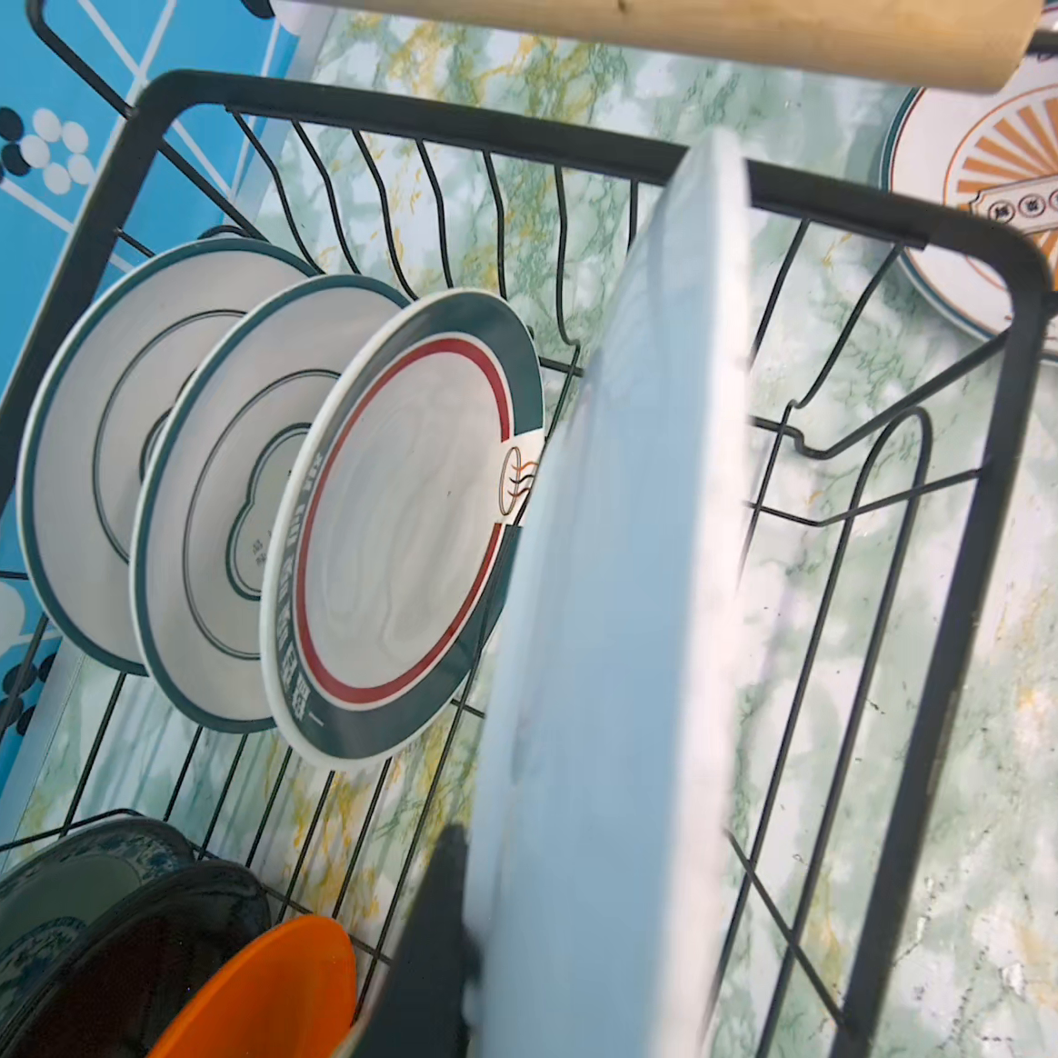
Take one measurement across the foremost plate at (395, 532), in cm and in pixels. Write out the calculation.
True size ≈ 16.5 cm
Opposite edges: (334, 767), (458, 290)
Size in pixels = √((458 − 334)² + (767 − 290)²) = 493 px
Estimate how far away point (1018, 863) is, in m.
0.260
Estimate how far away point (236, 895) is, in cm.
28.0
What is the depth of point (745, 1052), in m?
0.272
